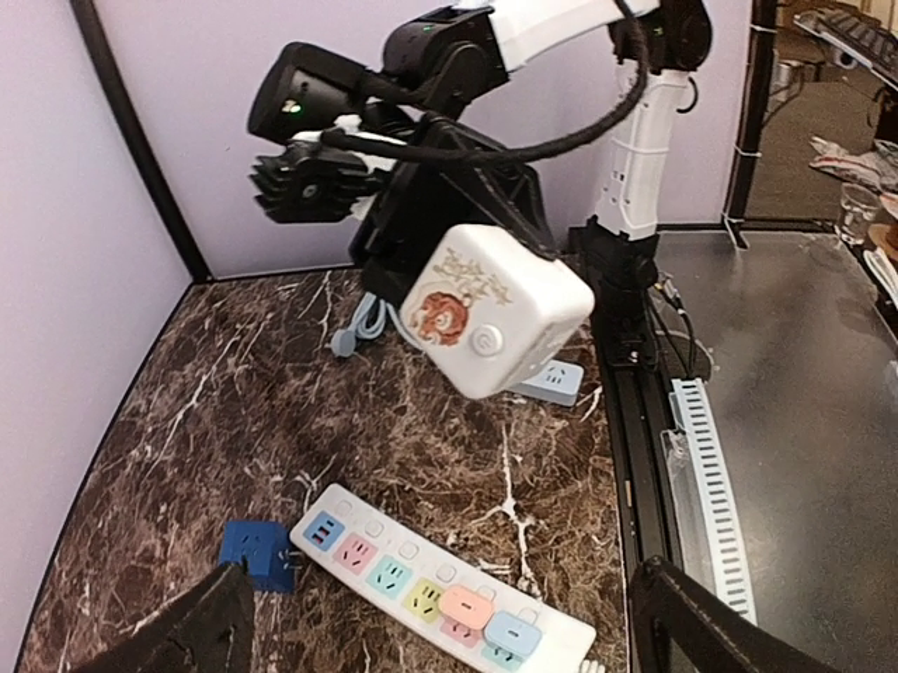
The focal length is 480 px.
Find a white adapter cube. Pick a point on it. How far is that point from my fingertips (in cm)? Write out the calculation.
Where the fingertips would meet: pixel (448, 592), depth ≈ 9.2 cm
White adapter cube: pixel (491, 309), depth ≈ 18.5 cm
Ahead = object depth - fingertip depth = 18.5 - 9.2 = 9.3 cm
Right of the fingertips ≈ 1.9 cm
Down from the fingertips ≈ -6.5 cm
Distance = √(ahead² + right² + down²) = √(9.3² + 1.9² + (-6.5)²) = 11.5 cm
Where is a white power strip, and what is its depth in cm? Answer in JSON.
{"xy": [472, 616], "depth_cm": 32.9}
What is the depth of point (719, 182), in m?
0.68
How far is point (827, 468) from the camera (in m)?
0.41
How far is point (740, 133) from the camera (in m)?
0.61
